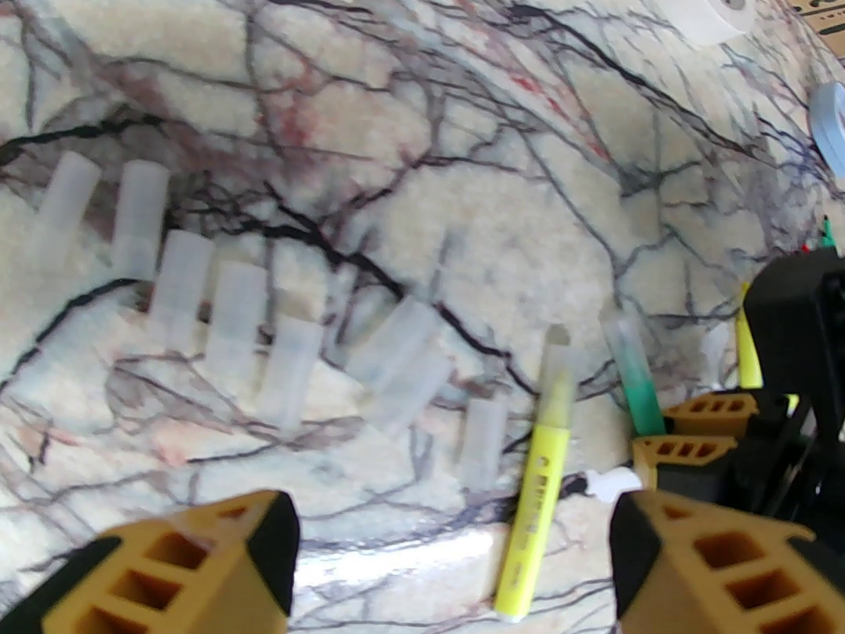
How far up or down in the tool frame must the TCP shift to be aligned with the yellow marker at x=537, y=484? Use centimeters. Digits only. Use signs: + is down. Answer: 10
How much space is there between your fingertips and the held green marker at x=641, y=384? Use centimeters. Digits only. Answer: 18
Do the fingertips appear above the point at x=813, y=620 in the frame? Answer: yes
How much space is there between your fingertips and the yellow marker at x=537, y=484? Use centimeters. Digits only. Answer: 13
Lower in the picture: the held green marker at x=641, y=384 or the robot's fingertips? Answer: the robot's fingertips
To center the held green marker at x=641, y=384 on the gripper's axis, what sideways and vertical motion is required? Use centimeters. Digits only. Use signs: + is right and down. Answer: 10, 8
